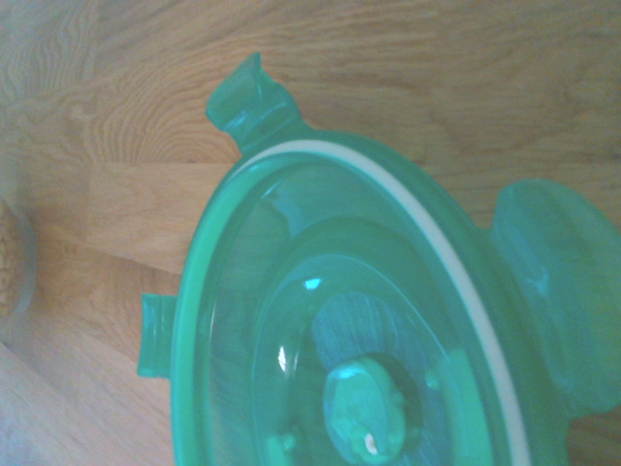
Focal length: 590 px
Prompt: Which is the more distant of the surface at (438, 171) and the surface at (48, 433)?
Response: The surface at (48, 433).

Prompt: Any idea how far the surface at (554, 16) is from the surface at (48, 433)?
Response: 0.41 m.

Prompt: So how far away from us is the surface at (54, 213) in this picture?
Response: 0.39 m.

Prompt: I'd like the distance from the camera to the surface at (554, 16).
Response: 0.14 m.

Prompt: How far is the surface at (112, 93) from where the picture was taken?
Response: 0.32 m.

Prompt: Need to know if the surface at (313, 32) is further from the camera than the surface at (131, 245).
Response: No.

